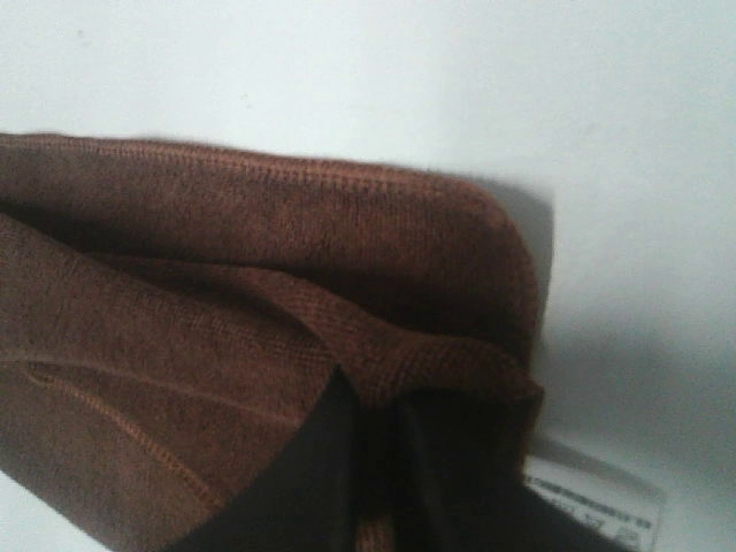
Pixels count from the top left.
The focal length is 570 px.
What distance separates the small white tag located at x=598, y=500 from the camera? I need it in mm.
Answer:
118 millimetres
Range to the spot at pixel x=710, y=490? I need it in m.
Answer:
0.11 metres
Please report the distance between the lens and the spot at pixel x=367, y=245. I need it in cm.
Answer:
13 centimetres
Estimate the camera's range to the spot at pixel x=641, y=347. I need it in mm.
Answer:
111 millimetres
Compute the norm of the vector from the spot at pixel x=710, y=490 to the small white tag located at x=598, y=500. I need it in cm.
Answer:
2 centimetres
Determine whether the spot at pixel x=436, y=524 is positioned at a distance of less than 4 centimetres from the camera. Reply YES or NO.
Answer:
NO
